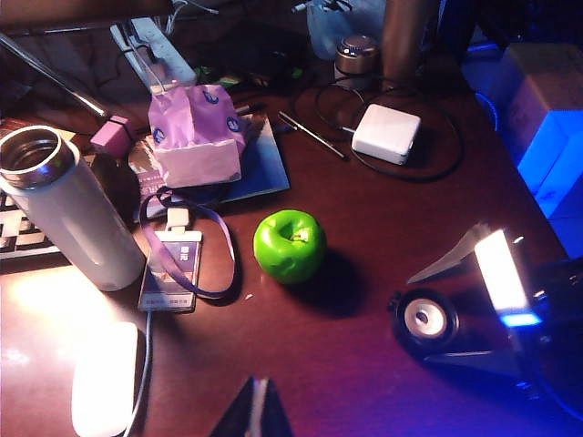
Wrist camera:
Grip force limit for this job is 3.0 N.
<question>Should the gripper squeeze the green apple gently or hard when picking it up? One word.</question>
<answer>Gently</answer>
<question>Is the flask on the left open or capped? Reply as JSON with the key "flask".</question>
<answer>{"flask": "open"}</answer>
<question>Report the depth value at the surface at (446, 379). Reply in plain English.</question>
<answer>It's about 0.416 meters away.</answer>
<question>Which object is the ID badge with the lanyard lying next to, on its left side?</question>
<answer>The tall flask</answer>
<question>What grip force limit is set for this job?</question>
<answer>The grip force limit is 3.0 N.</answer>
